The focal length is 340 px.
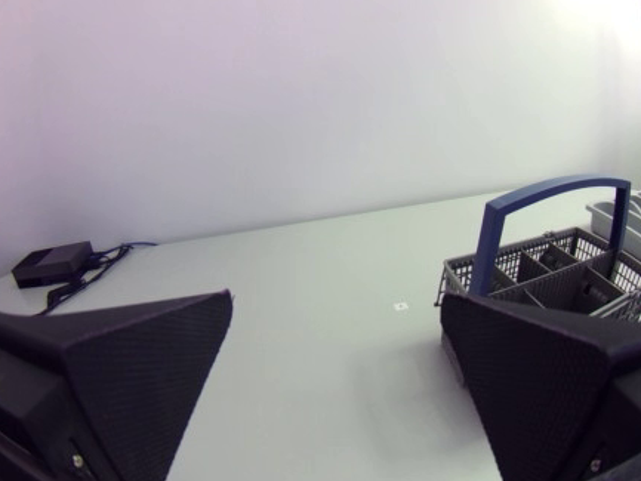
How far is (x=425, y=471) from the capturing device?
0.239 meters

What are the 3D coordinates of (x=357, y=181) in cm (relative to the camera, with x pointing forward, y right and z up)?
(79.1, 8.8, 14.1)

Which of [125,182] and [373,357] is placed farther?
[125,182]

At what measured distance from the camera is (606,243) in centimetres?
30.2

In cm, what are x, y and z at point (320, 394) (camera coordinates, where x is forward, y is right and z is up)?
(34.5, -0.1, -17.1)

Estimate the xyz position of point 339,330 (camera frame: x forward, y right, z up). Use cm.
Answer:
(44.0, 2.5, -12.2)

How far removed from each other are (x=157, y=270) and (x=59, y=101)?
512 millimetres

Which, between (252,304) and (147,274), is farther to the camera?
(147,274)

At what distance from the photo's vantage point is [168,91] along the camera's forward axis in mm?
645

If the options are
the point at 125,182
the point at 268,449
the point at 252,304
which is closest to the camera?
the point at 268,449

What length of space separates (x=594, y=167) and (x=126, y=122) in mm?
1426

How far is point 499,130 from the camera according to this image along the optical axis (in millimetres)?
775

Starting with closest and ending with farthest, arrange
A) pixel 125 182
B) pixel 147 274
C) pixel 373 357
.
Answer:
pixel 373 357, pixel 147 274, pixel 125 182

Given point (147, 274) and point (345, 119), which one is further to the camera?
point (345, 119)

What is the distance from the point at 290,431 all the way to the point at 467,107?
0.794 meters

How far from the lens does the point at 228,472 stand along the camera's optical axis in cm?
25.8

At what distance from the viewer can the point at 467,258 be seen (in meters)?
0.349

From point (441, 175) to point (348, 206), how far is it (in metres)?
0.256

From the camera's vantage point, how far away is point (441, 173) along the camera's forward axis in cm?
80.8

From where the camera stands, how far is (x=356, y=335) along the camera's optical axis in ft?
1.406

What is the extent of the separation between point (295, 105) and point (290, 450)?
0.654 meters

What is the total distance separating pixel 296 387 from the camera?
0.360 meters

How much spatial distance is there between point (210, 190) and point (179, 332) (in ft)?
2.395
